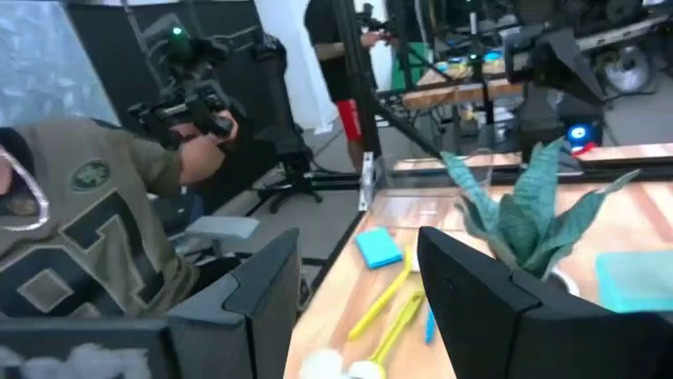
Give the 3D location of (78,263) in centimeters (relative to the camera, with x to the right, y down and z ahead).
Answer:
(-53.5, 16.0, 70.7)

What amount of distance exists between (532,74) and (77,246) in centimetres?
85.6

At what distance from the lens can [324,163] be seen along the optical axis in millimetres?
3549

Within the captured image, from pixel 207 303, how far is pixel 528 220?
373mm

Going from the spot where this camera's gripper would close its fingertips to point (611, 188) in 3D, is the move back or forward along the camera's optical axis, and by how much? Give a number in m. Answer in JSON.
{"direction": "forward", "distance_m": 0.184}

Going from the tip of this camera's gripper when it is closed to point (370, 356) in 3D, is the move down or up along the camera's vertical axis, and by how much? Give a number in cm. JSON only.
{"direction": "down", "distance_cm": 20.9}

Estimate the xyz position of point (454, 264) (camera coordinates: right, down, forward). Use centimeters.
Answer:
(2.8, 1.8, 8.1)

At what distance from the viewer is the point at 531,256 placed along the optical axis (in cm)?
35.9

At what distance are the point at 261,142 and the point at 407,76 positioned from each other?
1704 millimetres

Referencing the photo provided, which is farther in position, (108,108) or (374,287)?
(108,108)

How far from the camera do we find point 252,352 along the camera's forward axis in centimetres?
6.1

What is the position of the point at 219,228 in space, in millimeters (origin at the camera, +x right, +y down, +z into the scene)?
(-357, 129, 1059)

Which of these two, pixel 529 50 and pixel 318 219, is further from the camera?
pixel 318 219

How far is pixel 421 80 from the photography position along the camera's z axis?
6.617ft

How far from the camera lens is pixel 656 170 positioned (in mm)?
661

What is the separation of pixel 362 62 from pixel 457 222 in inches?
16.08

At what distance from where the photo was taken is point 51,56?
1876mm

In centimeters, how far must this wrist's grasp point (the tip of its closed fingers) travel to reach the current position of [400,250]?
56.7

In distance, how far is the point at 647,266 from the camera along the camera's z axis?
1.459 ft

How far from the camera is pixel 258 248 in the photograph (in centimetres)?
236.7

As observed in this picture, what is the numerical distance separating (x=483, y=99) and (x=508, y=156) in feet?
2.892

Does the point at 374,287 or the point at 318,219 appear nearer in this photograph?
the point at 374,287

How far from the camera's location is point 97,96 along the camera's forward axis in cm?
206.9

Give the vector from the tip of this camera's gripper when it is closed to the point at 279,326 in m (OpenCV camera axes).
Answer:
(-0.023, 0.014, -0.031)

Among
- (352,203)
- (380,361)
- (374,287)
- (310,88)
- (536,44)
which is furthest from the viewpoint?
(310,88)

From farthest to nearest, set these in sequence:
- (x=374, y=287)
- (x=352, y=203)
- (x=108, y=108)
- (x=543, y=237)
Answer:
(x=352, y=203) → (x=108, y=108) → (x=374, y=287) → (x=543, y=237)

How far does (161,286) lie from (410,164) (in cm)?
73.0
